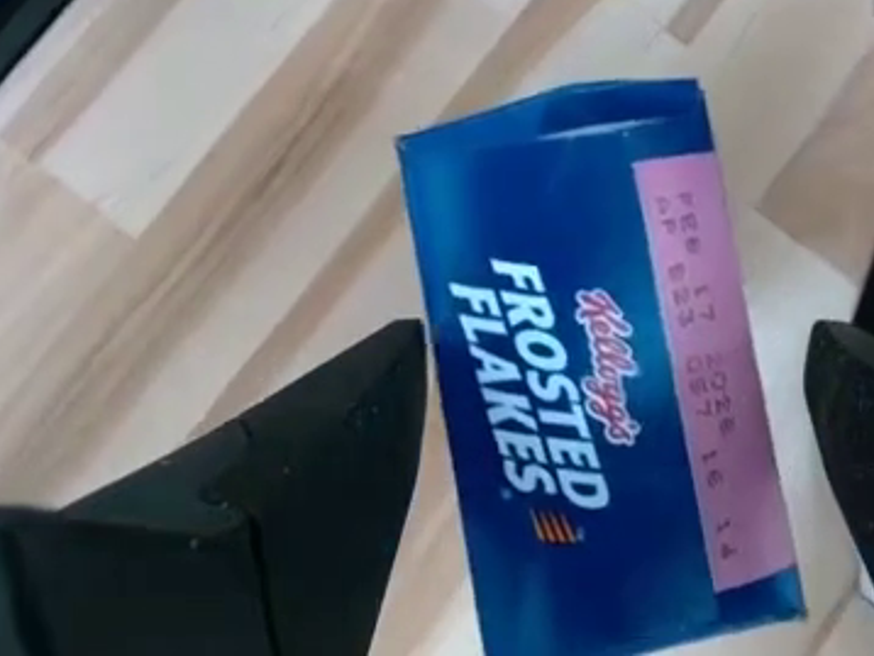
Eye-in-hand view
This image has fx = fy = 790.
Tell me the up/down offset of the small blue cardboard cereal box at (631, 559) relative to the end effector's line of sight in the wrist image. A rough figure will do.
Down: 12 millimetres.
